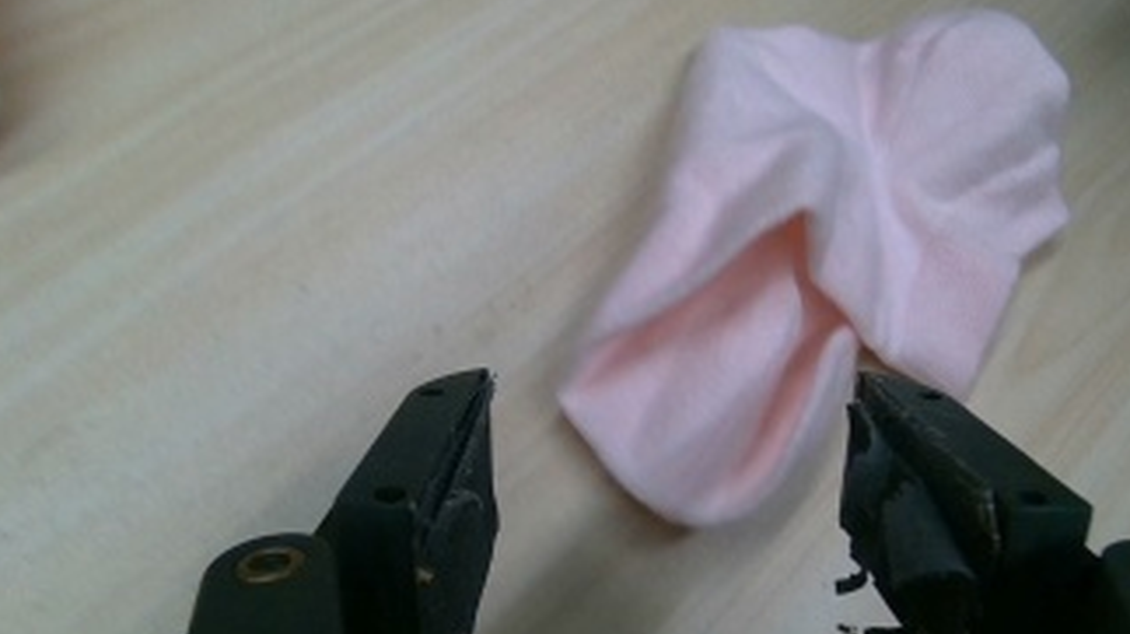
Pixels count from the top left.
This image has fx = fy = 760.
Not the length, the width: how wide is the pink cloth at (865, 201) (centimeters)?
7.8 cm

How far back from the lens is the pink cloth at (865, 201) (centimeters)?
17.0 cm

